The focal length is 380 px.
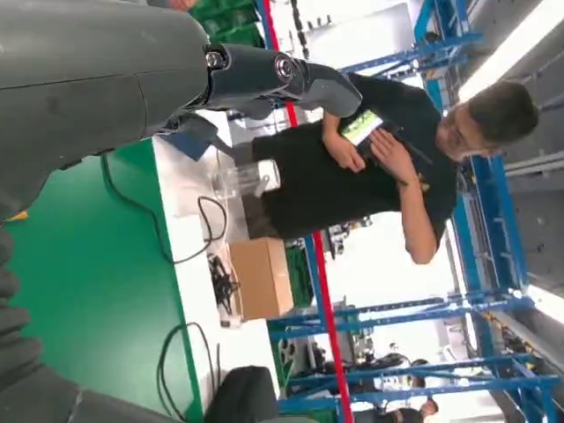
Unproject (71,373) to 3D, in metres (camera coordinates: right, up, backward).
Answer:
(-0.240, -0.185, -0.421)

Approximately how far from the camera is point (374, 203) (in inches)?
48.11

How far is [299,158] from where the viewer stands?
122.4 centimetres

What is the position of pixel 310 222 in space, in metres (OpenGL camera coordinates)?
(0.093, -0.037, -1.270)

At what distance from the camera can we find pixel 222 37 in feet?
7.867

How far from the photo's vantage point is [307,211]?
124.6cm

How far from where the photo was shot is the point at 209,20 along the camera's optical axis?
243.4cm

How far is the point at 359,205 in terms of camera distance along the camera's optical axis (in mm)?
1231

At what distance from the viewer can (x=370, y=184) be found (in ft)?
3.926

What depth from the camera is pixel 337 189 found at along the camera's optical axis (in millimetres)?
1213

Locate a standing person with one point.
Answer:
[367, 151]
